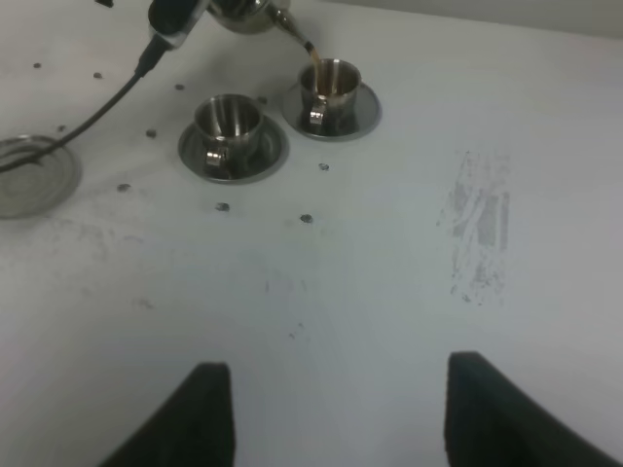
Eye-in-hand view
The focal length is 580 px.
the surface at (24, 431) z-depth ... 35.9 centimeters
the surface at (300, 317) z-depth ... 41.3 centimeters
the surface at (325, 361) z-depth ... 39.0 centimeters
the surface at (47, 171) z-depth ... 49.9 centimeters
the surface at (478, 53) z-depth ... 63.3 centimeters
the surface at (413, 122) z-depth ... 55.5 centimeters
